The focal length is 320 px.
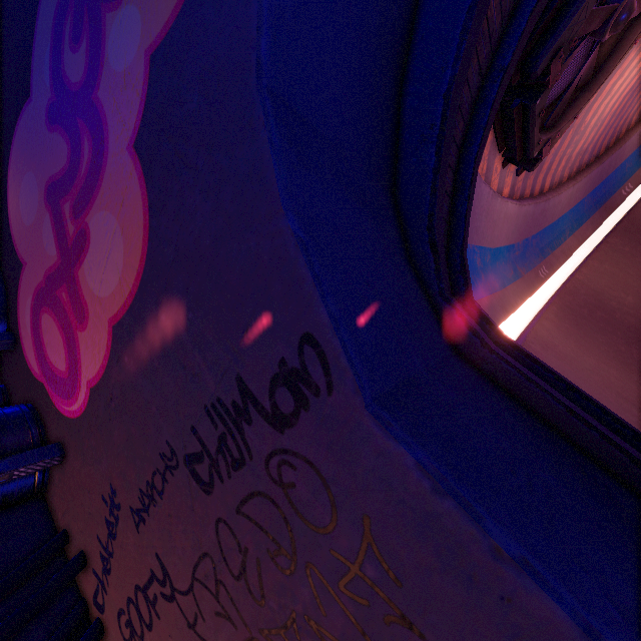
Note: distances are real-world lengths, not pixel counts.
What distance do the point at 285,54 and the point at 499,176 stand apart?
11224mm

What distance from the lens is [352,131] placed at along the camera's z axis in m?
3.15

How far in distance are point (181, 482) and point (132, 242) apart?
217 cm

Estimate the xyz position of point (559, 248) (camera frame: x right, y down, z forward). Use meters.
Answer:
(14.11, -4.23, 18.94)

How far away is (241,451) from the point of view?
2.27m

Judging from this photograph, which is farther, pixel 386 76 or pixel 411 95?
pixel 411 95

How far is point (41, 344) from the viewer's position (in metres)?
4.30

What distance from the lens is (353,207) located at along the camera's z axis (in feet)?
9.59

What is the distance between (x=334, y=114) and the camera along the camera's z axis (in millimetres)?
2859

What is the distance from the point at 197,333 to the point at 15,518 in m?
4.11

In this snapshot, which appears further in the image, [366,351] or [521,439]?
[521,439]

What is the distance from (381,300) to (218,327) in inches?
50.4

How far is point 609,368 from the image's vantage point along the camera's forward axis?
37.9 feet

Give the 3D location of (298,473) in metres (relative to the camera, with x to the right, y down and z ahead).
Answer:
(-0.13, 0.95, 2.00)

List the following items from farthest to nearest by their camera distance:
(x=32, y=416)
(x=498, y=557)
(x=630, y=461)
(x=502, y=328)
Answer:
(x=502, y=328)
(x=32, y=416)
(x=630, y=461)
(x=498, y=557)

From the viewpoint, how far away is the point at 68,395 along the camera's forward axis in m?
3.87

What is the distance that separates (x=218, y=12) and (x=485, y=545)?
3.59 m

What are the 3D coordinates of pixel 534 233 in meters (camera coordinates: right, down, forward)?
(10.94, -4.43, 16.39)

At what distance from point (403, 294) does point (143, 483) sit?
3.05 metres

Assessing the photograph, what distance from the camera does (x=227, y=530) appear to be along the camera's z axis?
2379mm

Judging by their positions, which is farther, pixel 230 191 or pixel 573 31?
pixel 573 31

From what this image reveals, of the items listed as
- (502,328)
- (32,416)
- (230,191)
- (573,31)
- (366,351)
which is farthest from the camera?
(502,328)

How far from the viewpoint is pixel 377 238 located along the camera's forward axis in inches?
129
